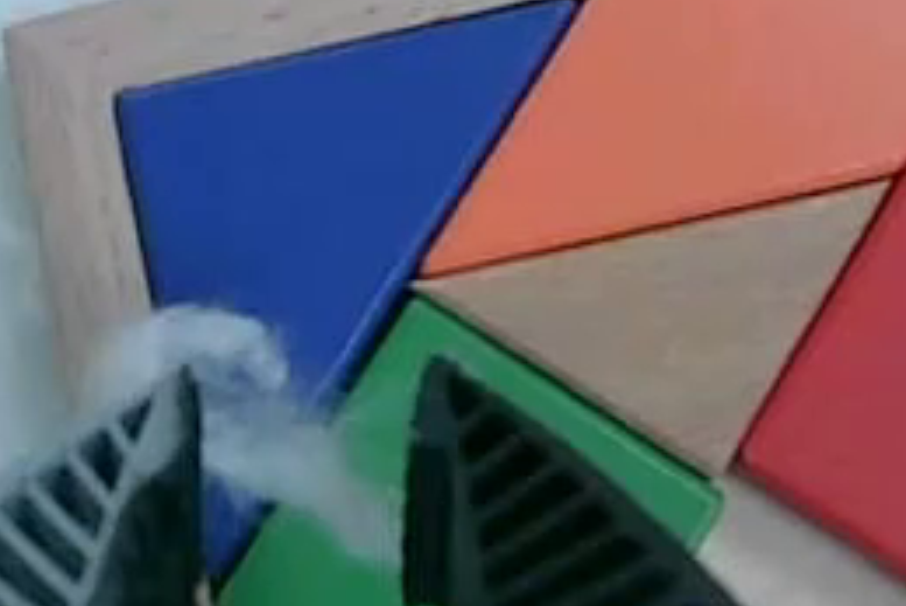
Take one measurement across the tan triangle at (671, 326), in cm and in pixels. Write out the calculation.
Actual size ≈ 2.1 cm
Edge pixels: (651, 234), (701, 463)
Size in pixels = √((701 − 651)² + (463 − 234)²) = 234 px
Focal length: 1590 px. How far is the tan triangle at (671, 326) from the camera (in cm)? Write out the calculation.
Distance from the camera = focal length × actual size ÷ size in pixels = 1590 × 2.1 ÷ 234 = 14.3 cm
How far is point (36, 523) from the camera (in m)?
0.112
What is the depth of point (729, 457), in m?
0.141
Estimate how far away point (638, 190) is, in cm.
14.3
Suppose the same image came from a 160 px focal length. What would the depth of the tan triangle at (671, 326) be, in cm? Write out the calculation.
Distance from the camera = focal length × actual size ÷ size in pixels = 160 × 2.1 ÷ 234 = 1.4 cm
